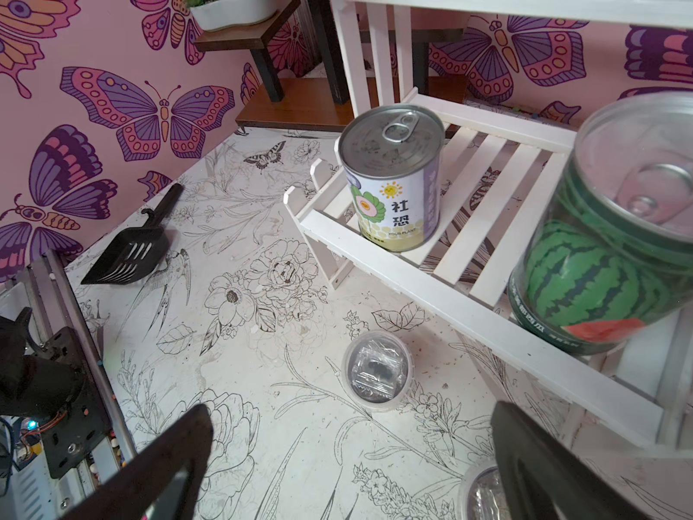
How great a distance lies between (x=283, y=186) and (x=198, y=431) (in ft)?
1.565

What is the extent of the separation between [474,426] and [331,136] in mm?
500

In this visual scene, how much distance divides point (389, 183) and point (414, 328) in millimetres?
210

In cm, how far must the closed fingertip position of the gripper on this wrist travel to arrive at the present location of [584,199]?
11.8

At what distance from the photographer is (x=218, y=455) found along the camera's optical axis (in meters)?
0.334

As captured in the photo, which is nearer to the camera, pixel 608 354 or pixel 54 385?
pixel 608 354

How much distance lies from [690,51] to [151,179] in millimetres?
902

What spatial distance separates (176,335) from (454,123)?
17.68 inches

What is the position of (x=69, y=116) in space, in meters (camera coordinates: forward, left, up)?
(0.515, 0.482, 0.233)

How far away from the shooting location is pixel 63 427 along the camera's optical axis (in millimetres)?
381

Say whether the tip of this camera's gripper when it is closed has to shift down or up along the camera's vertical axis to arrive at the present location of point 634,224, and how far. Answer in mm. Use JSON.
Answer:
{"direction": "up", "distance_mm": 61}

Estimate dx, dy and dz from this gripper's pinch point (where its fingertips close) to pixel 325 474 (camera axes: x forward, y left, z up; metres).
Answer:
(0.204, 0.024, -0.154)

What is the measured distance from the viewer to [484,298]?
21.8cm

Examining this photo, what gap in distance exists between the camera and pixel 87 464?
36.1 centimetres

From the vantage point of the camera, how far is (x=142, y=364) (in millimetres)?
415

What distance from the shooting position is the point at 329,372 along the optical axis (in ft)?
1.147

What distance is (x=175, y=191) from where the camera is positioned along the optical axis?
58.1 cm

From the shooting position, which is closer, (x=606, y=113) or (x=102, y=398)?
(x=606, y=113)

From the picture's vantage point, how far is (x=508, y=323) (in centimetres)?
19.6

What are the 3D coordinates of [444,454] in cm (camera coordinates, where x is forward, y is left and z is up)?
(28.5, -9.6, -17.7)

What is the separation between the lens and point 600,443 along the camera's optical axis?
0.262 metres

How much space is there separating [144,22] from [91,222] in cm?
37.6

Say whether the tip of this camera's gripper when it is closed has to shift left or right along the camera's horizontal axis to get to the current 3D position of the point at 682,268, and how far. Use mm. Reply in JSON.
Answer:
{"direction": "right", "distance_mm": 119}

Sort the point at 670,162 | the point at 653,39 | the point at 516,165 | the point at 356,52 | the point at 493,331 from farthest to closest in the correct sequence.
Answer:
the point at 653,39 → the point at 516,165 → the point at 356,52 → the point at 493,331 → the point at 670,162

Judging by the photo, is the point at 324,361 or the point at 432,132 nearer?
the point at 432,132

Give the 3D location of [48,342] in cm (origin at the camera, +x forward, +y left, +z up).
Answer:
(45.5, 45.2, -11.7)

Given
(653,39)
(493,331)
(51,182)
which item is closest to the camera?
(493,331)
